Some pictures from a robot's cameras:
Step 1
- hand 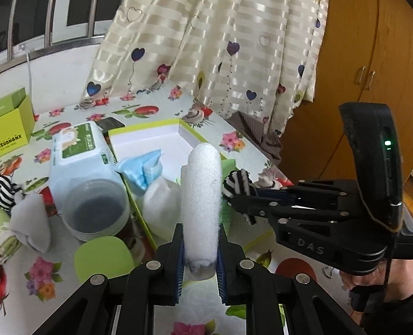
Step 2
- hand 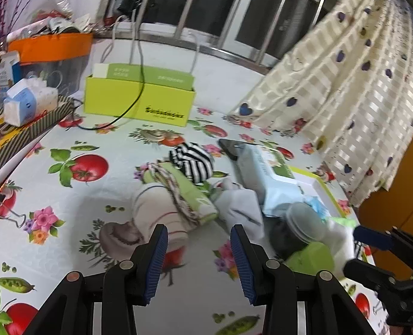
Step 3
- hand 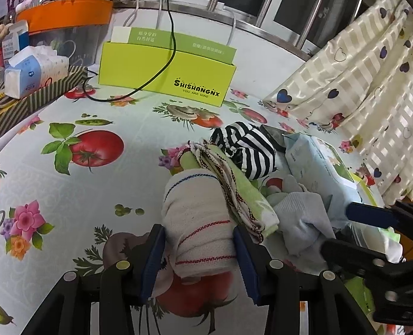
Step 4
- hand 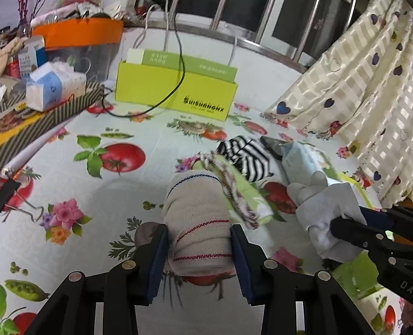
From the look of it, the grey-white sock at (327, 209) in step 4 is 133 mm from the camera.
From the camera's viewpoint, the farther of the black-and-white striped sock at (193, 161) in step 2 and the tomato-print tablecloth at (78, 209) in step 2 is the black-and-white striped sock.
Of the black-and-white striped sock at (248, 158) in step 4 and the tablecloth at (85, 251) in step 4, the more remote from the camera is the black-and-white striped sock.
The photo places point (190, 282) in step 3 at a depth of 116 mm.
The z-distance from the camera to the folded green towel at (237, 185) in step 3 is 161 mm.
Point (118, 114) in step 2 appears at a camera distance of 405 mm.
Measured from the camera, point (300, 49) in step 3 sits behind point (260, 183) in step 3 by 202 mm.
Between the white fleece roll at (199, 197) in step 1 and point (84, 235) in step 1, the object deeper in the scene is point (84, 235) in step 1.
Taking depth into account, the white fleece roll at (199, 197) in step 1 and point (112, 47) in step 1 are 558 mm apart.
